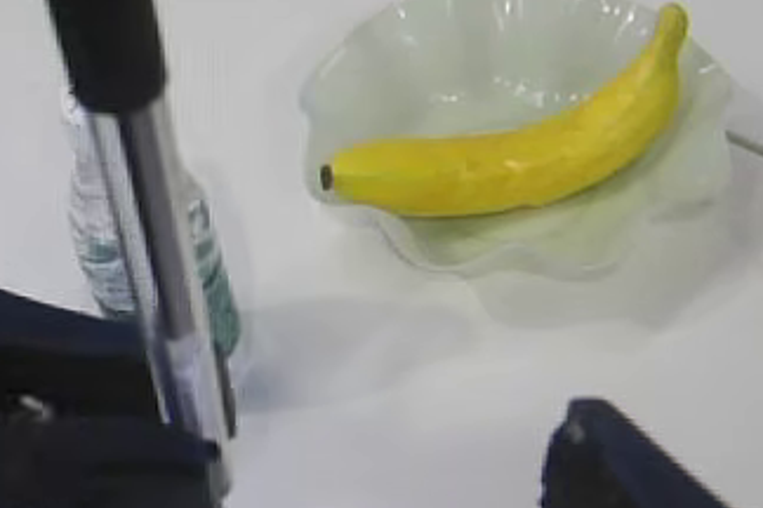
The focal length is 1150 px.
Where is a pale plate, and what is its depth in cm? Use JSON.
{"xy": [377, 71], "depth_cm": 65.3}
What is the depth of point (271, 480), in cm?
52.2
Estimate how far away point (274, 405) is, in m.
0.551
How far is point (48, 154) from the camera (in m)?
0.703
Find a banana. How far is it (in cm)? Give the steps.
Location: (521, 144)
Endpoints: (377, 208), (678, 75)
Apparent span = √((678 − 377)² + (208 − 75)²) = 329 px
True span ≈ 16.8 cm
Distance from the camera = focal length × true span / apparent span = 1150 × 16.8 / 329 = 58.7 cm
